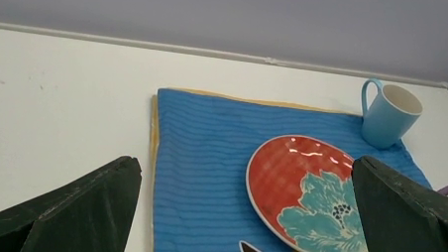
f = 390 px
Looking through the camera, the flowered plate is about 23.3 inches away.
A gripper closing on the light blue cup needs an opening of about 3.9 inches.
